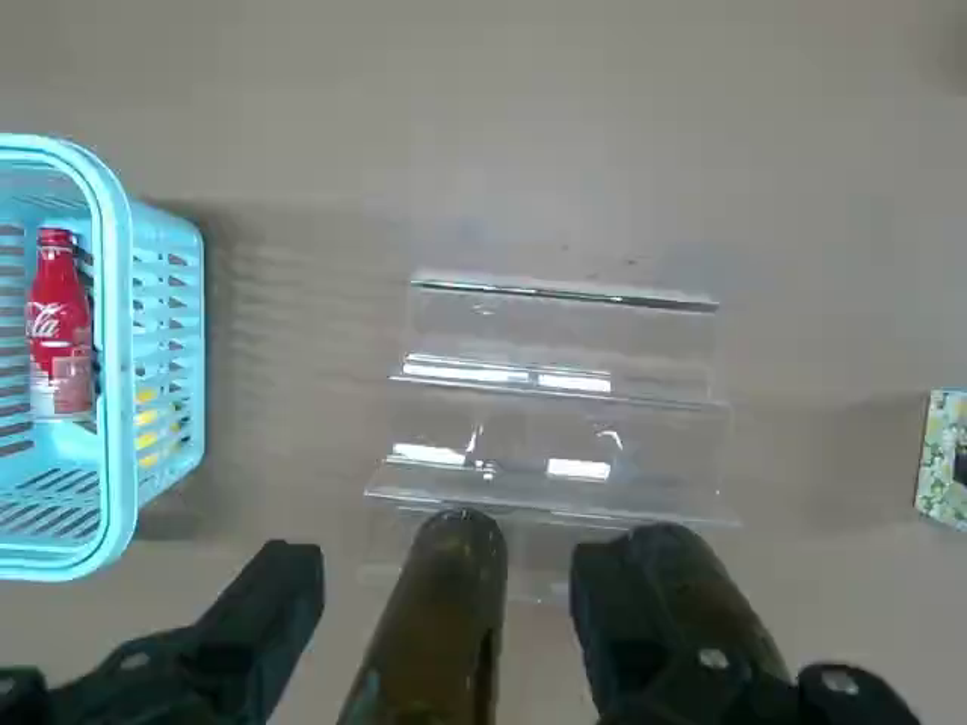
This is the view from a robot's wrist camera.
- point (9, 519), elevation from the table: 0.12 meters
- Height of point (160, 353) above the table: 0.09 meters
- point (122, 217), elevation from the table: 0.17 meters
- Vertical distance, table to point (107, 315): 0.18 meters
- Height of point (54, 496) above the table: 0.08 meters
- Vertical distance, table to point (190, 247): 0.03 meters
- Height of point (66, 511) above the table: 0.11 meters
